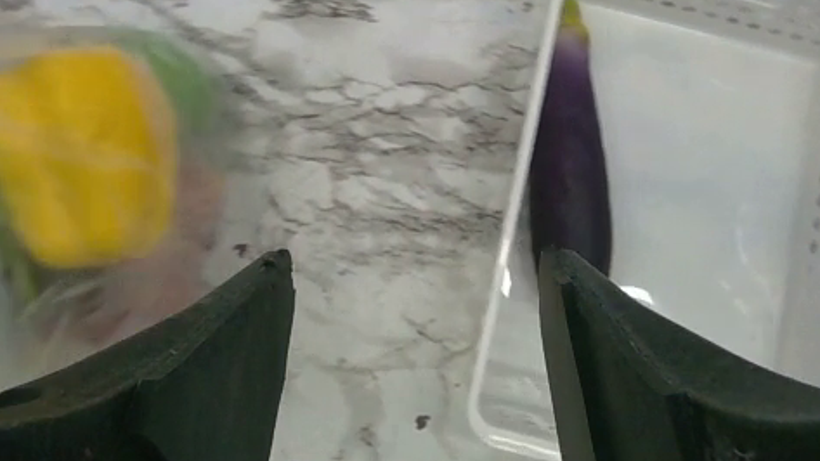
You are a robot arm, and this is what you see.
Q: On a centred gripper, which side is a bumper pad against the white basket at column 749, row 70 least needed, left or right?
A: Left.
Q: If the robot was trying to centre the purple eggplant at column 569, row 191, did its aim overshoot to the right?
A: No.
